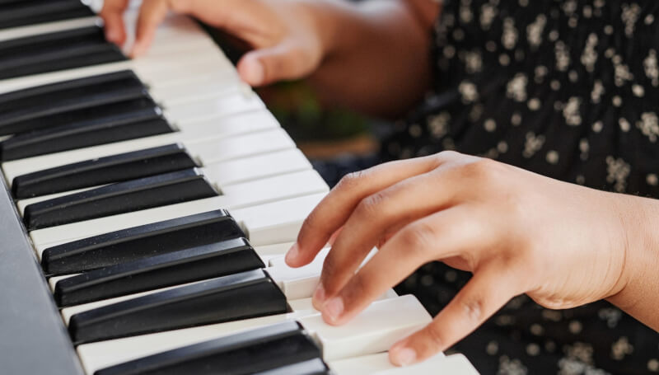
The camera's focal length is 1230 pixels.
which is nearer, the point at (520,30) or the white piano key at (250,220)

The white piano key at (250,220).

Find the distance between the black piano key at (182,307) and the white piano key at (250,220).

0.063 metres.

The point at (519,205) from the point at (297,292), distance?

0.092 metres.

the depth at the black piano key at (182,307)?

0.460 metres.

In the actual world, the point at (520,30) is how far from the point at (119,292)?

0.350 metres.

Is the point at (519,205) nearer than 0.2 metres to the camera or not? Yes or no?

No.

